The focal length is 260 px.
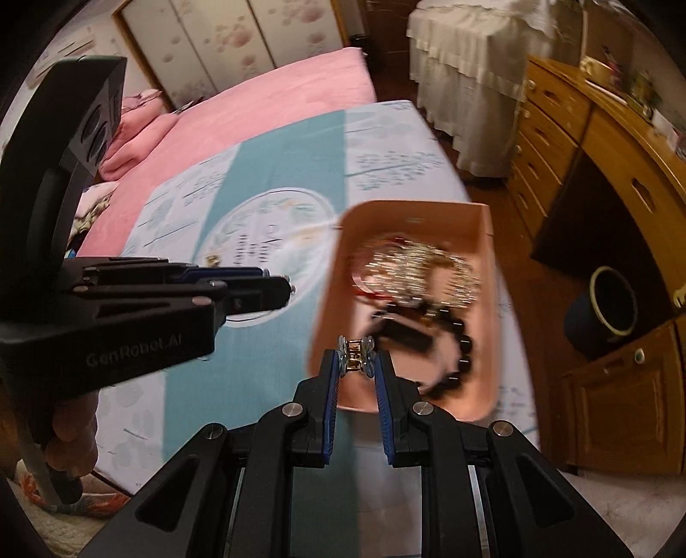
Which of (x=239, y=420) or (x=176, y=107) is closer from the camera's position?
(x=239, y=420)

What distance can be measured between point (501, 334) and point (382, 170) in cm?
24.7

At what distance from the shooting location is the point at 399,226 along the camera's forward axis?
0.247 meters

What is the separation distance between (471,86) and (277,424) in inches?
50.19

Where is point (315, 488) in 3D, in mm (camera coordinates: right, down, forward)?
(-32, 159, 173)

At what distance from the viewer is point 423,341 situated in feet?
0.630

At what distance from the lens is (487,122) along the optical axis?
811 millimetres

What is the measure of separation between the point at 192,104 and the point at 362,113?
258.2 cm

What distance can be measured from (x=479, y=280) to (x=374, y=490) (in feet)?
0.660

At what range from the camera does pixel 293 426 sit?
72mm

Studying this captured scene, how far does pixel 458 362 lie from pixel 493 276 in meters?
0.071

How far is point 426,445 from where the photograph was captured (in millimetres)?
68

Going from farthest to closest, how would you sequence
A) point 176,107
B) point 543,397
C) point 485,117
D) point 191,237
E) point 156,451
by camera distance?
point 176,107 > point 485,117 > point 543,397 > point 191,237 > point 156,451

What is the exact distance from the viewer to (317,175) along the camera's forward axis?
0.339m

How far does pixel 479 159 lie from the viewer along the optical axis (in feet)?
3.244

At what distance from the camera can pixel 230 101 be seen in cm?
114.7

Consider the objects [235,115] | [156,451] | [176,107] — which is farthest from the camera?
[176,107]

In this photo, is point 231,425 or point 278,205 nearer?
point 231,425

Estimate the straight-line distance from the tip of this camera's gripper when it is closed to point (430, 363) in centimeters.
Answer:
9.5

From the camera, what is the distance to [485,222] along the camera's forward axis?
201mm

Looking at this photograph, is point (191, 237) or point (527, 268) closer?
point (191, 237)

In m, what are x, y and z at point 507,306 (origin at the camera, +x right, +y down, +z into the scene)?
(0.139, 0.009, 0.209)

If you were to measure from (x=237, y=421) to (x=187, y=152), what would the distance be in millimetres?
1192

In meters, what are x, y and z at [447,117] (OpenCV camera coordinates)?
(0.524, -0.999, 1.158)

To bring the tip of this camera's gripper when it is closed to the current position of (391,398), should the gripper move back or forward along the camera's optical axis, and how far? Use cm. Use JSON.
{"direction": "back", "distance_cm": 4.1}

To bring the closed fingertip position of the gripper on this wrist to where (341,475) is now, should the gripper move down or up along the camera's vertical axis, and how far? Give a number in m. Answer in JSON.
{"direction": "down", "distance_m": 0.107}

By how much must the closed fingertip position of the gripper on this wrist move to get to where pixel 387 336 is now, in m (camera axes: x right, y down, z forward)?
(0.025, -0.005, 0.070)
